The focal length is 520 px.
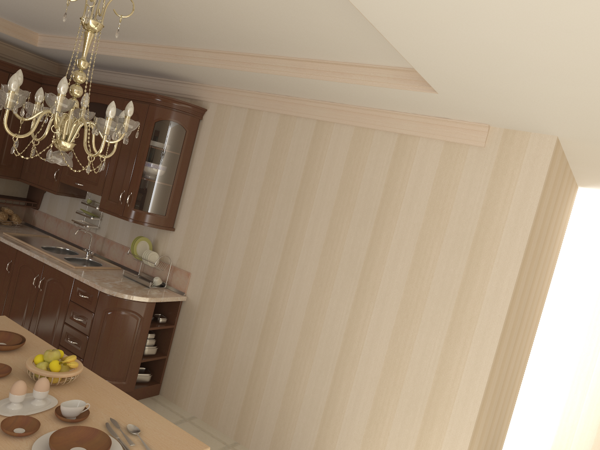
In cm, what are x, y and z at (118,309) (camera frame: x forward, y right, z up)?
(372, -130, -61)

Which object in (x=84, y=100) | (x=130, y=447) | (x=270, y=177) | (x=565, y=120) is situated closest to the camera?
(x=130, y=447)

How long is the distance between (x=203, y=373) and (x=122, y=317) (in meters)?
0.75

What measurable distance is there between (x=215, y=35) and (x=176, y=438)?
2158 mm

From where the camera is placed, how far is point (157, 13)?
2.87 metres

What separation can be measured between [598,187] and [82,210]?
4357 millimetres

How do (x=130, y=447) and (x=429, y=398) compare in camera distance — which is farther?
(x=429, y=398)

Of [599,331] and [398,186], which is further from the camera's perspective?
[599,331]

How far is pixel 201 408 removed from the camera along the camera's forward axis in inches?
155

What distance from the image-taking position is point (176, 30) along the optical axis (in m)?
3.11

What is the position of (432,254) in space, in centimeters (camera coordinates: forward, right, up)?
(313, 80, -18)

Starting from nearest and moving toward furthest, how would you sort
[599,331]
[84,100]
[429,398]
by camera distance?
1. [84,100]
2. [429,398]
3. [599,331]

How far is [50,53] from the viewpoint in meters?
4.69

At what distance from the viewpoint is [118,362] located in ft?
12.3

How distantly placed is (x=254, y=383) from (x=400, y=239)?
148 cm

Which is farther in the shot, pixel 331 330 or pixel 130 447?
pixel 331 330

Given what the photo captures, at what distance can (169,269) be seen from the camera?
13.9 feet

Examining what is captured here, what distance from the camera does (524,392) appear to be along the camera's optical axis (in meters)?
5.09

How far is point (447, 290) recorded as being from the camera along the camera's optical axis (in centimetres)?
306

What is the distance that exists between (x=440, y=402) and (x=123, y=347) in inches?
87.6

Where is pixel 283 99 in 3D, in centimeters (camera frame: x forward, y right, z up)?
(377, -12, 91)

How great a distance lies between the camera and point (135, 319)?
3.76 meters

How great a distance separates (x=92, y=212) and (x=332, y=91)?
2.75 meters
